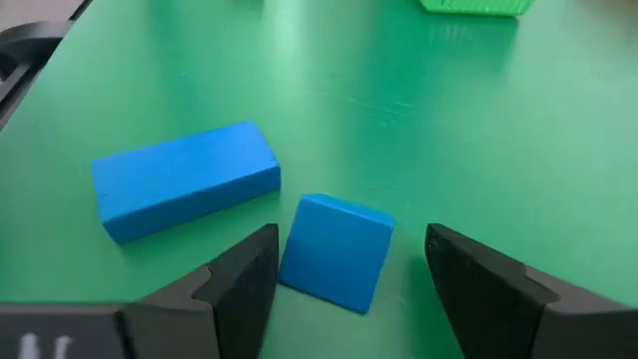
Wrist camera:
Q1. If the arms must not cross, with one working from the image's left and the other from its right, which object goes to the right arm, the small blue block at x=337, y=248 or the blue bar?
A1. The small blue block.

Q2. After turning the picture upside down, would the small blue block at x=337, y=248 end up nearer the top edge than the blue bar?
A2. Yes.

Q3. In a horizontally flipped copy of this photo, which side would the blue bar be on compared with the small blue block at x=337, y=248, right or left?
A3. Right.

